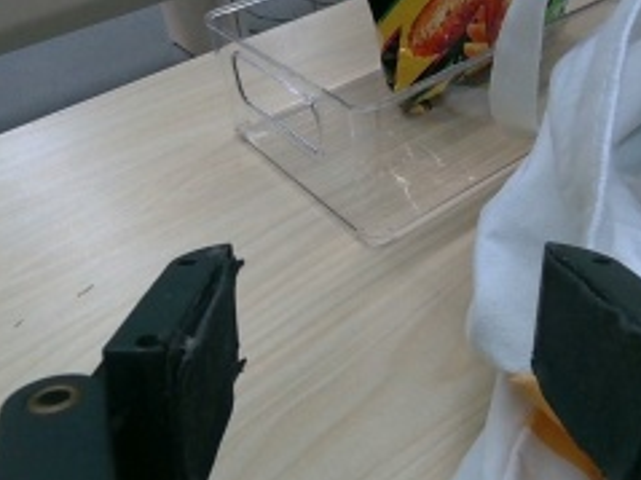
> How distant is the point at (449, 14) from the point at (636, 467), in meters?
approximately 0.303 meters
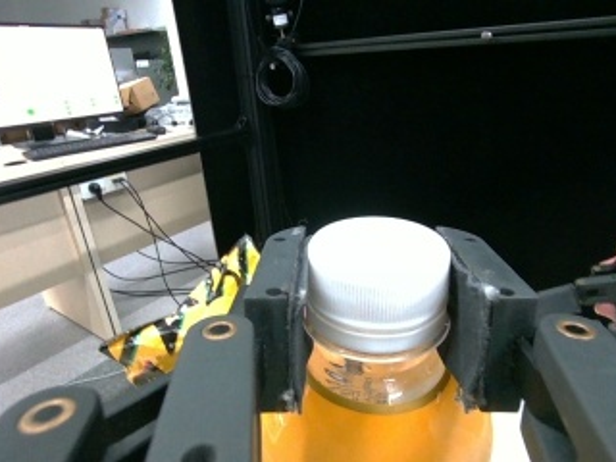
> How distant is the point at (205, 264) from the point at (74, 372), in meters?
approximately 0.749 meters
